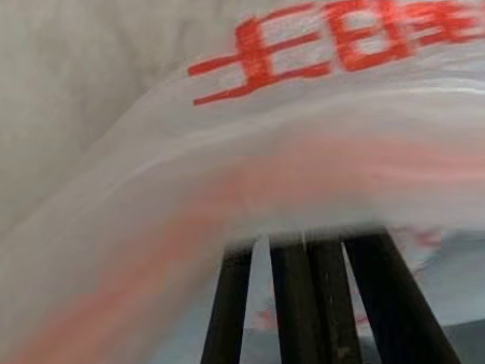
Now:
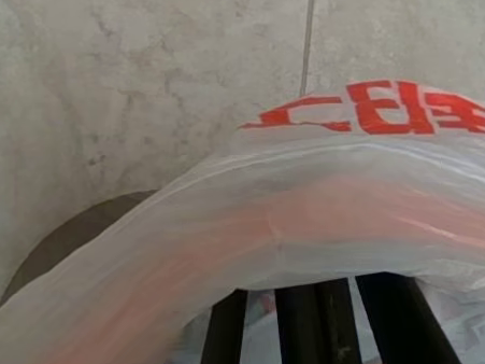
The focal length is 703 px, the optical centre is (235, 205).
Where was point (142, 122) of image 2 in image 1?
[197, 50]
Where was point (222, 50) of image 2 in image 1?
out of view
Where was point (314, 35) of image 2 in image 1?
out of view
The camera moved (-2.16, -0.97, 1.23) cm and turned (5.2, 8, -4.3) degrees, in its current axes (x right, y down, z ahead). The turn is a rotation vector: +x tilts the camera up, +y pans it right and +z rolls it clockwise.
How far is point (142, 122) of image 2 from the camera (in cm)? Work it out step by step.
Same point in image 1: (197, 50)
Lens distortion: small
Without the rotation = (197, 50) rotated by (-5.2, -8, 4.3) degrees = (108, 108)
Shift in x = 108 - 142 = -34 px
Pixels from centre = 108 - 235 = -127 px
Depth = (focal length * move right - pixels from centre * move ahead) / shift = (703 * (-2.16) - (-127) * 1.23) / (-34) = (-1518.48 - (-156.21)) / (-34) = -1362.27 / (-34) = 40.1 cm
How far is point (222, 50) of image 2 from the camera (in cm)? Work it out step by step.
Same point in image 1: out of view, so can't triangulate
Depth: about 40.1 cm
